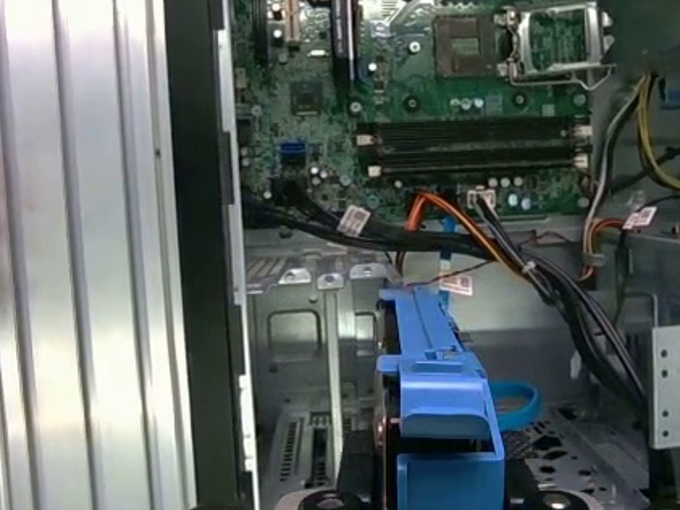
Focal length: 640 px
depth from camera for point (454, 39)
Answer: 42.4 cm
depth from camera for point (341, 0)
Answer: 35.4 cm
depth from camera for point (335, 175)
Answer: 43.3 cm
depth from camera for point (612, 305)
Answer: 39.4 cm
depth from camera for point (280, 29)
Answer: 42.0 cm
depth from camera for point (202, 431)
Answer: 29.0 cm
